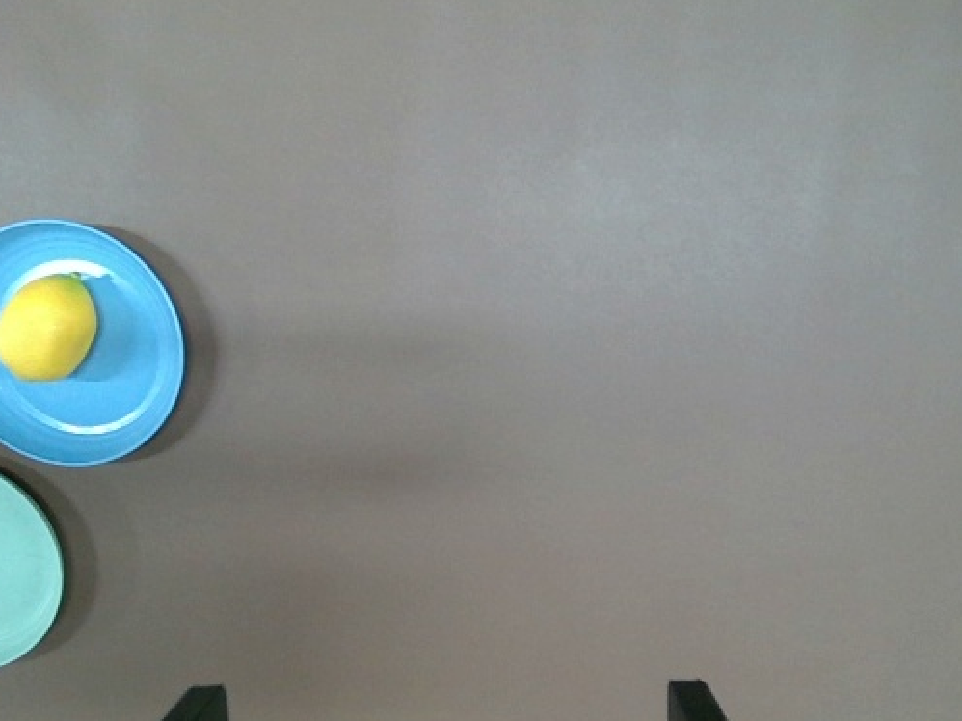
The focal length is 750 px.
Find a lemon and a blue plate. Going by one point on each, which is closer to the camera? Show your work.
Lemon: at (45, 326), depth ≈ 55.6 cm
Blue plate: at (120, 396), depth ≈ 62.2 cm
Compare the depths: 55.6 < 62.2
Closer to the camera: lemon
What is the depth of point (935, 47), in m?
0.559
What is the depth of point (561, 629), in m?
0.659
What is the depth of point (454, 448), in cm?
63.1
